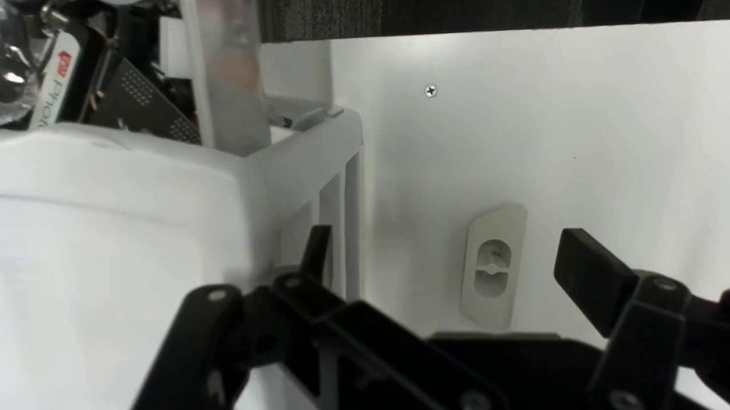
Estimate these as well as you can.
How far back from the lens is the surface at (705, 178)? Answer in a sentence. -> The z-distance from the camera to the surface at (705, 178) is 25.2 cm.
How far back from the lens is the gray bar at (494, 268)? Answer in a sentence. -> The z-distance from the camera to the gray bar at (494, 268) is 29.3 cm.
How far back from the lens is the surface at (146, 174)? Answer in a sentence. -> The z-distance from the camera to the surface at (146, 174) is 12.3 cm.
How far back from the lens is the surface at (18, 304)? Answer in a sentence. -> The z-distance from the camera to the surface at (18, 304) is 14.9 cm.
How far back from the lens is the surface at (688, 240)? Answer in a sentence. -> The z-distance from the camera to the surface at (688, 240) is 26.5 cm.
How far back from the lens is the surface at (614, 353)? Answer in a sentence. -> The z-distance from the camera to the surface at (614, 353) is 7.9 cm.
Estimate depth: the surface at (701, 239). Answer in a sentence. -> Looking through the camera, the surface at (701, 239) is about 26.3 cm away.
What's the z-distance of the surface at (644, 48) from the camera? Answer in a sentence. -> The picture puts the surface at (644, 48) at a depth of 24.0 cm.
